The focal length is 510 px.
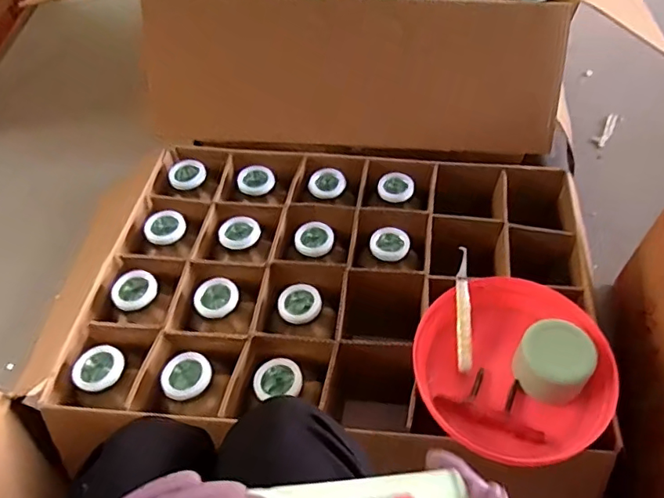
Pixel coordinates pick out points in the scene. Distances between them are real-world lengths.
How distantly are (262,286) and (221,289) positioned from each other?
55 millimetres

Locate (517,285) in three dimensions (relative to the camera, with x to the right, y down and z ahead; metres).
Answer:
(0.244, 0.048, 0.658)

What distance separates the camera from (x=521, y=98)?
2.737 feet

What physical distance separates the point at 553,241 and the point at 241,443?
0.567m

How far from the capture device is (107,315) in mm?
726

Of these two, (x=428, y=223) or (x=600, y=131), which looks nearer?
(x=428, y=223)

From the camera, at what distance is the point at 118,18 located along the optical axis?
1.343 meters

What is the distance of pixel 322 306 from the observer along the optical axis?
27.98 inches

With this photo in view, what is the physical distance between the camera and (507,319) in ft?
2.129

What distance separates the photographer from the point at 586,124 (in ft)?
3.856

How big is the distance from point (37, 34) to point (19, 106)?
190mm

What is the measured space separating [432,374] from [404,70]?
53.7 cm

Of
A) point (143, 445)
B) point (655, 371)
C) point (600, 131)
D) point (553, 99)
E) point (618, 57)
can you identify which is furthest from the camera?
point (618, 57)

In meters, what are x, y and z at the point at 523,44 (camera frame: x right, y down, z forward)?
(0.305, -0.326, 0.796)

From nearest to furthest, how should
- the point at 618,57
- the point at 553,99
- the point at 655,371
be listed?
1. the point at 655,371
2. the point at 553,99
3. the point at 618,57

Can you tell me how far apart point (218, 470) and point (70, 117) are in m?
1.163

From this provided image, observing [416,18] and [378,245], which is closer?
[378,245]

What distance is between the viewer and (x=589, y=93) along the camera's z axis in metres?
1.350

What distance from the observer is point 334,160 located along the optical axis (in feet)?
2.837

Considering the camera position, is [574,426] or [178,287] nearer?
[574,426]

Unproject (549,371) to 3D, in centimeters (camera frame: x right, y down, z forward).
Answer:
(24.4, 13.8, 56.0)

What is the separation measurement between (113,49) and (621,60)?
1.311 metres

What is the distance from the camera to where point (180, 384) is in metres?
0.641
